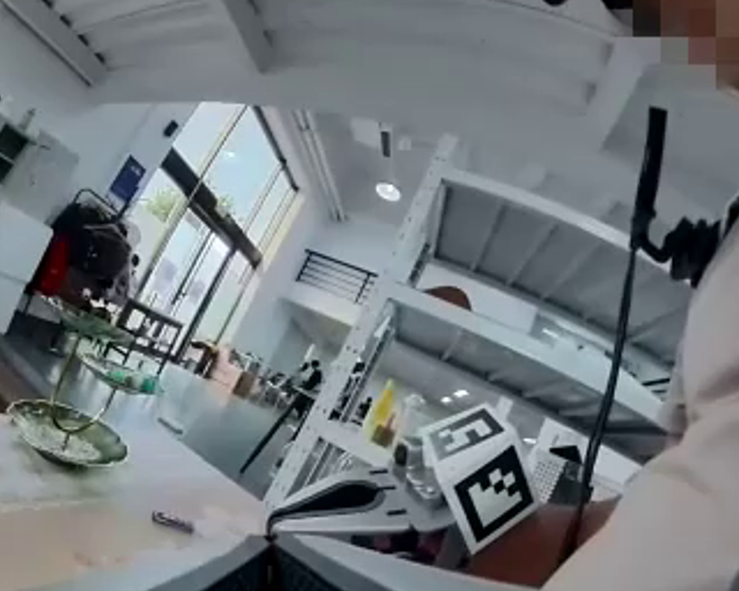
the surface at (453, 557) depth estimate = 212 millimeters
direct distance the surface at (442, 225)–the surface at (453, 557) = 1289 millimeters
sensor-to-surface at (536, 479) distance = 999 millimeters
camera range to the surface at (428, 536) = 215 millimeters
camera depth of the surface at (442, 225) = 1401 millimeters
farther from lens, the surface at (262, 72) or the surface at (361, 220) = the surface at (361, 220)
